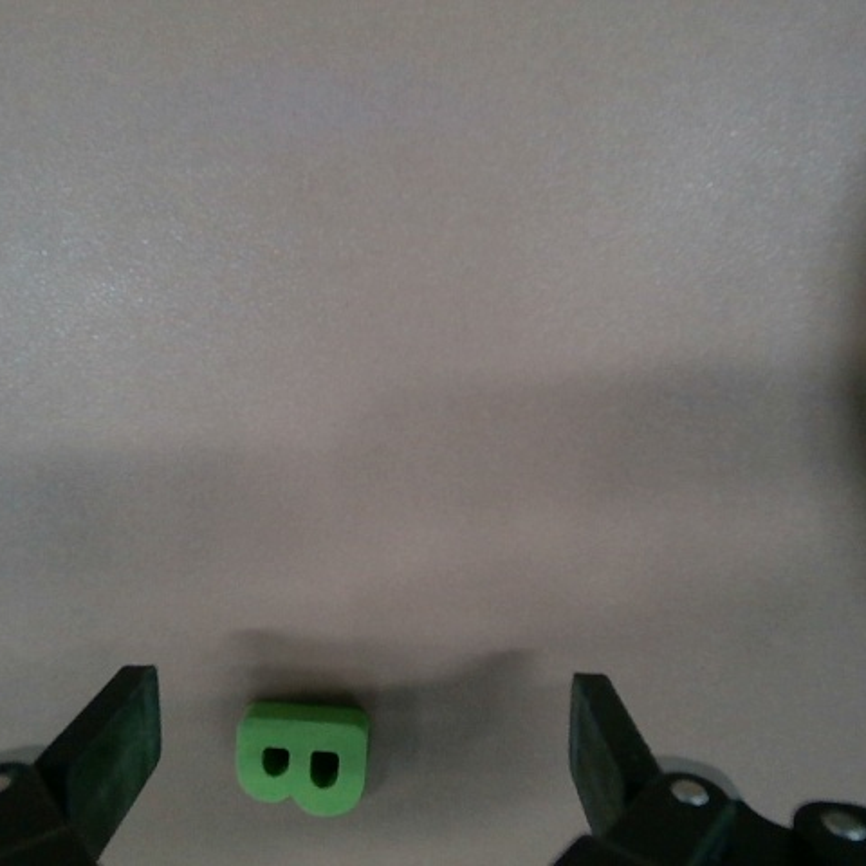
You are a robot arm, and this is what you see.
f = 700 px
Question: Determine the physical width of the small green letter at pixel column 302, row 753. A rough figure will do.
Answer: 3 cm or so.

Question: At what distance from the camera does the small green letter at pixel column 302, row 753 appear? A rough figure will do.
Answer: Looks like 16 cm.

